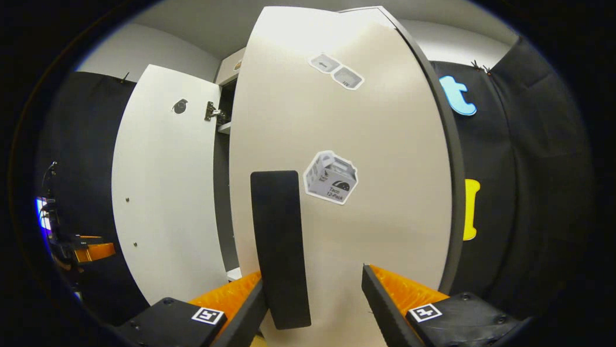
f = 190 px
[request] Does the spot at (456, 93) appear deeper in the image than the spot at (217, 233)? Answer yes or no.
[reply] Yes.
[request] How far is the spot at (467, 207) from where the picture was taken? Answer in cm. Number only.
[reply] 60
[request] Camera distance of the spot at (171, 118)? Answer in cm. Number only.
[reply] 31
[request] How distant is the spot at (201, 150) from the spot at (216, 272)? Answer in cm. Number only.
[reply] 34
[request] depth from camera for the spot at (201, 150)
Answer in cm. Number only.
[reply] 39
